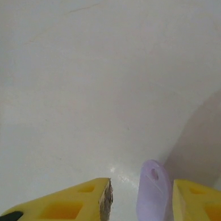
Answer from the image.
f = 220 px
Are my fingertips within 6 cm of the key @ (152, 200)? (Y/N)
Y.
